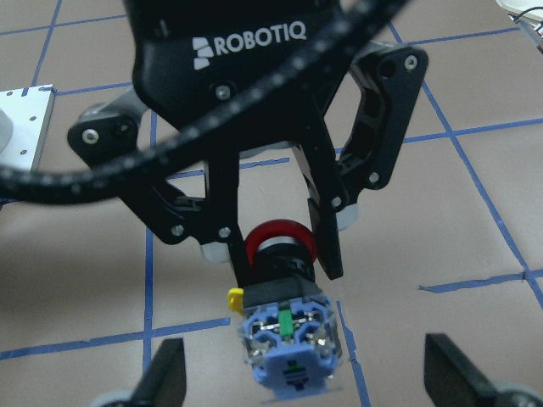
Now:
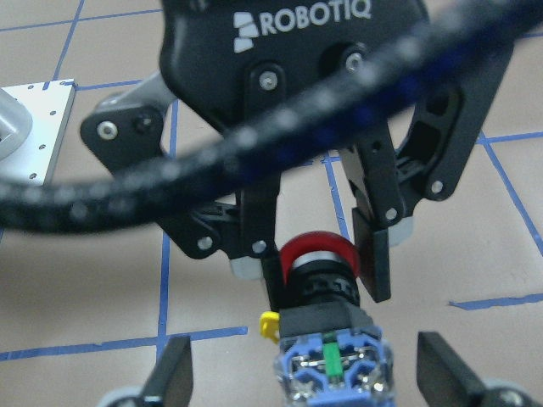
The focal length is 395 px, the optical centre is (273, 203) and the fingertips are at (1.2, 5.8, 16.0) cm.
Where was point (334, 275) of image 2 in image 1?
[291, 256]
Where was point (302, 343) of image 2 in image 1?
[261, 311]
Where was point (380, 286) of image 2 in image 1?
[332, 265]
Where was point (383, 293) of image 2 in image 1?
[336, 271]
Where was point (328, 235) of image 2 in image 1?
[288, 222]
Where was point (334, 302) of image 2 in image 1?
[290, 277]
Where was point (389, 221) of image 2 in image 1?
[334, 208]
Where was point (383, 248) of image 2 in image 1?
[333, 232]
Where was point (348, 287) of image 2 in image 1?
[303, 265]
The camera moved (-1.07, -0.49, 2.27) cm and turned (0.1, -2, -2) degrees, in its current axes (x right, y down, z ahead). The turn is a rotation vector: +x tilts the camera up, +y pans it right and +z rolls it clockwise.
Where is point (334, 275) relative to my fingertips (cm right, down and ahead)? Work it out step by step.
Same point in image 1: (291, 256)
Lens distortion: small
With the camera's turn undone = (291, 256) rotated by (-0.1, 2, 2) degrees = (303, 258)
Disparity in x = 303 - 334 = -31 px
Pixels from centre = 303 - 273 = 30 px
Depth = (focal length * move right - pixels from centre * move ahead) / disparity = (395 * (-1.07) - 30 * 2.27) / (-31) = (-422.65 - 68.1) / (-31) = -490.75 / (-31) = 15.8 cm
Right of the camera = (x - centre x) * depth / focal length = (334 - 273) * 15.8 / 395 = 2.4 cm
Down from the camera = (y - centre y) * depth / focal length = (275 - 203) * 15.8 / 395 = 2.9 cm
Offset = (right, down, depth) - fingertips = (2.4, 2.9, 15.8) - (1.2, 5.8, 16.0) = (1.2, -2.9, -0.2) cm
Between the fingers? no
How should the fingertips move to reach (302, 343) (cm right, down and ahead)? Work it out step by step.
Same point in image 1: (261, 311)
Lens distortion: small
With the camera's turn undone = (261, 311) rotated by (-0.1, 2, 2) degrees = (271, 311)
Disparity in y = 311 - 343 = -32 px
Pixels from centre = 311 - 203 = 108 px
Depth = (focal length * move down - pixels from centre * move ahead) / disparity = (395 * (-0.49) - 108 * 2.27) / (-32) = (-193.55 - 245.16) / (-32) = -438.71 / (-32) = 13.7 cm
Right of the camera = (x - centre x) * depth / focal length = (302 - 273) * 13.7 / 395 = 1.0 cm
Down from the camera = (y - centre y) * depth / focal length = (343 - 203) * 13.7 / 395 = 4.9 cm
Offset = (right, down, depth) - fingertips = (1.0, 4.9, 13.7) - (1.2, 5.8, 16.0) = (-0.2, -0.9, -2.3) cm
Between the fingers? maybe
